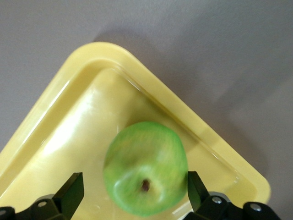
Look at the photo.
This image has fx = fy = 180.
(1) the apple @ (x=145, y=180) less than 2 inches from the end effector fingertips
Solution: Yes.
